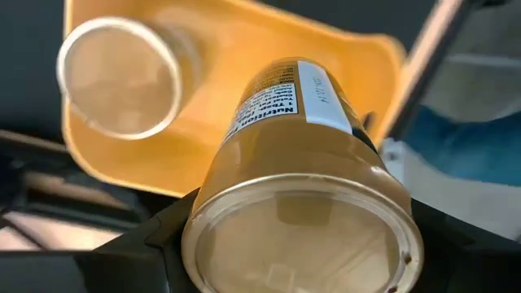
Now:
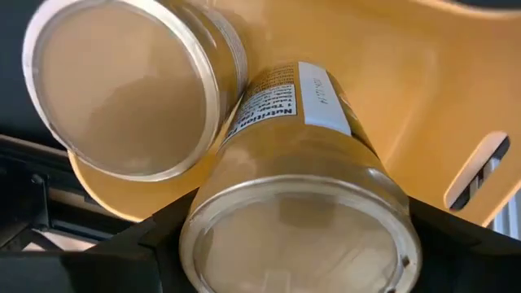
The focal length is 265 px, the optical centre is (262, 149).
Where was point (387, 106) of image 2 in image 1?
hidden
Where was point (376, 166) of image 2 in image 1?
on the gripper
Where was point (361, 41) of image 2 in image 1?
[289, 54]
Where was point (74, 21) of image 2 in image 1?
[93, 39]
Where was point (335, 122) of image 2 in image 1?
on the gripper
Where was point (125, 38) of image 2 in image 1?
[125, 51]
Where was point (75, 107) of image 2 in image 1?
[87, 93]
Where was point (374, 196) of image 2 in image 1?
on the gripper
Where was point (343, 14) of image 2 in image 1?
[275, 34]
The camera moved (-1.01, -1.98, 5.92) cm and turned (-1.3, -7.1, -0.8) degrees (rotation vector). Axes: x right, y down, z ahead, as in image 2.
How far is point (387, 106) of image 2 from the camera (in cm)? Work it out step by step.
In image 1: hidden, so can't triangulate
Depth by eye ≈ 19.0 cm
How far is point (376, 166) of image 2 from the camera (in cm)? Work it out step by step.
In image 1: it moves with the camera, so can't triangulate
Depth by eye ≈ 7.5 cm
